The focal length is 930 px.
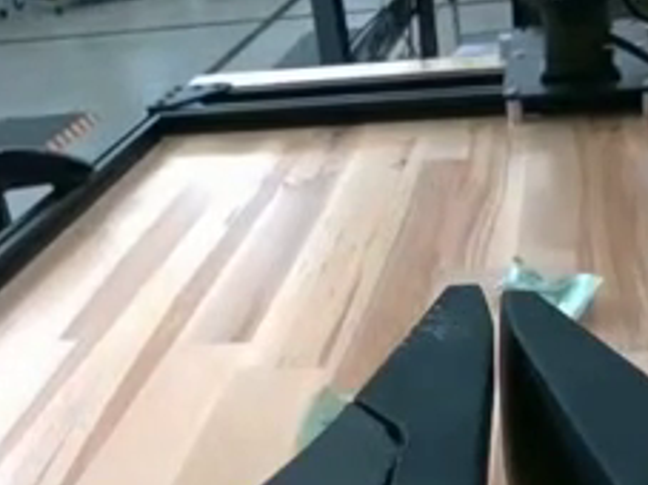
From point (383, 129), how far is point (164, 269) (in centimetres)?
24.8

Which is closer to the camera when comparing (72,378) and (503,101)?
(72,378)

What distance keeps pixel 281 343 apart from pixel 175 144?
0.360m

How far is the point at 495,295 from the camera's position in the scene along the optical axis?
0.505m

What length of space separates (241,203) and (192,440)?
26.1 centimetres

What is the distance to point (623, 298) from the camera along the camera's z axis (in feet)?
1.575

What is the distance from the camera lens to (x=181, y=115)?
2.710 ft

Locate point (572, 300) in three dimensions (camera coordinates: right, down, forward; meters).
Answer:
(0.132, 0.031, 0.481)

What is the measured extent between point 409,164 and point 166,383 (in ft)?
0.923

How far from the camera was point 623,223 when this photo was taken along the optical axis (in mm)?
550

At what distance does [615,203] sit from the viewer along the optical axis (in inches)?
22.62

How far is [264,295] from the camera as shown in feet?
1.803

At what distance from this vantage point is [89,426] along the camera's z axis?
46.3 cm

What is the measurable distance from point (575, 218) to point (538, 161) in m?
0.098

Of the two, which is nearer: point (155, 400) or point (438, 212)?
point (155, 400)

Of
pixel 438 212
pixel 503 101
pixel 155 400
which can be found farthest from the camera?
pixel 503 101

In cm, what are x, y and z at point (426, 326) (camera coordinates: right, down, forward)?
(1.1, 0.9, 9.6)

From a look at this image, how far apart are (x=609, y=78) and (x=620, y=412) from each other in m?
0.685

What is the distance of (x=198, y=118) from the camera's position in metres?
0.824

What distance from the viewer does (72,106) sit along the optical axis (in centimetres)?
328.4

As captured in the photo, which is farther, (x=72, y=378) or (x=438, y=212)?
(x=438, y=212)

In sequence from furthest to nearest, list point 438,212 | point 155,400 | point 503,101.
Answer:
point 503,101, point 438,212, point 155,400

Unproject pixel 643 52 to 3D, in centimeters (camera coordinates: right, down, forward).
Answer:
(25.7, -15.2, 71.3)
